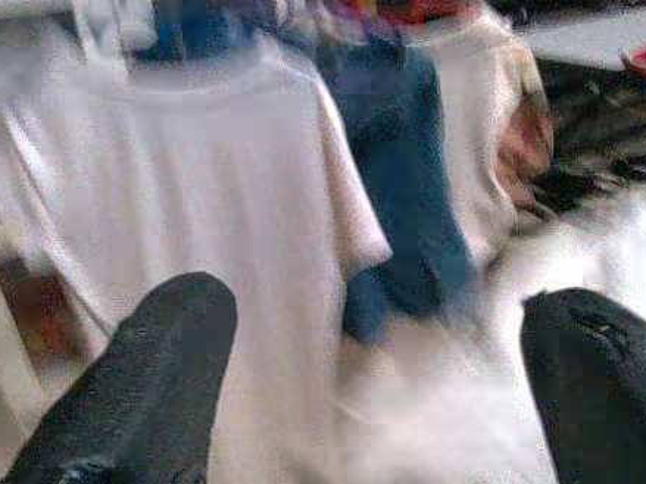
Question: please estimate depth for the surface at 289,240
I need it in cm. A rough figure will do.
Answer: Around 64 centimetres.

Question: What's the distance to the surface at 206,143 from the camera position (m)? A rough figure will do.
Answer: Close to 0.58 metres.

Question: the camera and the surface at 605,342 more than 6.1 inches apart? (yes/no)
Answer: no

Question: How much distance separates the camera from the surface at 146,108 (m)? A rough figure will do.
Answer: Close to 0.57 metres.

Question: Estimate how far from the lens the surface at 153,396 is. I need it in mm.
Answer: Estimated at 67 millimetres.

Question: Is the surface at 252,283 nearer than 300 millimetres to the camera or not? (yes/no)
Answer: no

